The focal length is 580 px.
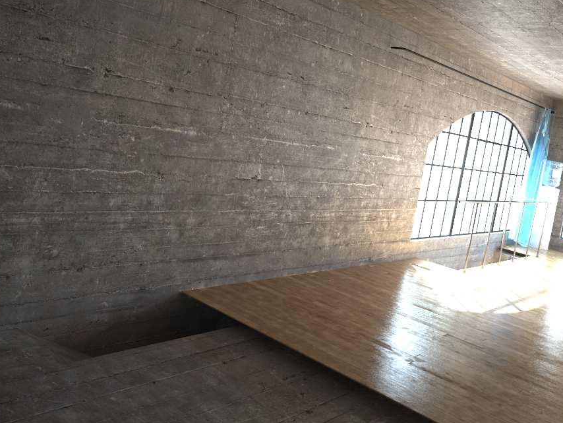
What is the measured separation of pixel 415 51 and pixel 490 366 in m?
3.45

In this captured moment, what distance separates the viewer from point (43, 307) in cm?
352

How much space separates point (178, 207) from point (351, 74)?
87.9 inches

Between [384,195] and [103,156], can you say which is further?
[384,195]

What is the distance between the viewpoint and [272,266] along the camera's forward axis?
5123 mm

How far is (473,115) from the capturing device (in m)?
7.77

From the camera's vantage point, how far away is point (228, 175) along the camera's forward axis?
4438 mm

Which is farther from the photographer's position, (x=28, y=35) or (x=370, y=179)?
(x=370, y=179)

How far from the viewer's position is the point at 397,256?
6849mm

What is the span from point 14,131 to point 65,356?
1.30 meters

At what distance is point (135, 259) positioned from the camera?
396cm

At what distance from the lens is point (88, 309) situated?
12.4 ft

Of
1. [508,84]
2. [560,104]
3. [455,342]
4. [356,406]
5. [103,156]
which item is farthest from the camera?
[560,104]

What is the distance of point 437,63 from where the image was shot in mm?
6259

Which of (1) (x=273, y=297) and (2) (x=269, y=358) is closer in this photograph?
(2) (x=269, y=358)

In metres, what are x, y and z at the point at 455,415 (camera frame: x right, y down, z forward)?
(0.91, 1.06, 3.22)

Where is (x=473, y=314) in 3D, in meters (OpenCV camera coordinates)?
(1.65, 0.88, 5.21)

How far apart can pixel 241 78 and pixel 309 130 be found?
39.1 inches

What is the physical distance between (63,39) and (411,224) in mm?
4813

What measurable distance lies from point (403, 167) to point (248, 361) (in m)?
3.60

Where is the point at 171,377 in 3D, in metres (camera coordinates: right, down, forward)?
(-0.59, 0.87, 3.20)

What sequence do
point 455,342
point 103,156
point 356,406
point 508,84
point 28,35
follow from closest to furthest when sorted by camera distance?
point 28,35 → point 356,406 → point 103,156 → point 455,342 → point 508,84

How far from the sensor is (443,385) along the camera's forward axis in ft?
11.8
